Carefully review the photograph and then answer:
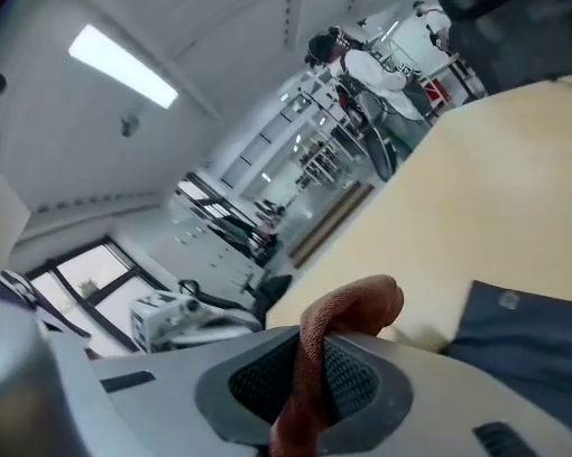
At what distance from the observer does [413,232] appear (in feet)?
0.811

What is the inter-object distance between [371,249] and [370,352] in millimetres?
293

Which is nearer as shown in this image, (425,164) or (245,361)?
(245,361)

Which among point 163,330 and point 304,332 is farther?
point 163,330

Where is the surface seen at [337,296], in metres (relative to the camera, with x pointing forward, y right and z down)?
(0.098, 0.032, 0.043)

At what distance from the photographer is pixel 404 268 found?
21.6cm

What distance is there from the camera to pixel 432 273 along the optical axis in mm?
167

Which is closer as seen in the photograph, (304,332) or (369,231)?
(304,332)

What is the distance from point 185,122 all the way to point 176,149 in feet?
1.674

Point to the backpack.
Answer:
[568,345]

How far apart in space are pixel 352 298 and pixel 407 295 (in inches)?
5.96

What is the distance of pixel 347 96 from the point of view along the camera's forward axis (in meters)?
1.029

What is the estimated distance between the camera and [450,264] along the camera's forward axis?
152mm

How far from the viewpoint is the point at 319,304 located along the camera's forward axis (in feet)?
0.319

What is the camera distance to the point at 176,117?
206.0 cm

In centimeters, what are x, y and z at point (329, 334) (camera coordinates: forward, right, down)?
(8.6, 2.4, 6.3)

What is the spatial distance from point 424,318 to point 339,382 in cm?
15.1

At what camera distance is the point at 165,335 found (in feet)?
0.530

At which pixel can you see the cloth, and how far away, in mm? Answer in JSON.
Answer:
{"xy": [305, 395], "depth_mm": 74}
